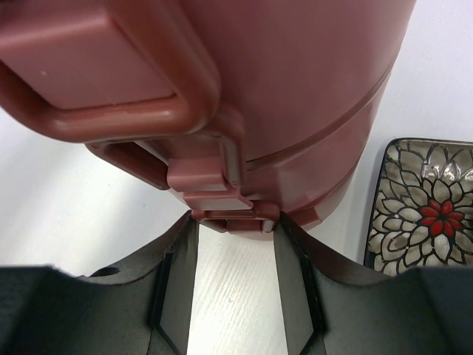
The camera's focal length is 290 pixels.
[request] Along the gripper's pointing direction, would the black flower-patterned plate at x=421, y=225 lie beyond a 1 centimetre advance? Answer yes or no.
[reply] Yes
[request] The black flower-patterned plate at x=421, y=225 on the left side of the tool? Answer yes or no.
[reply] No
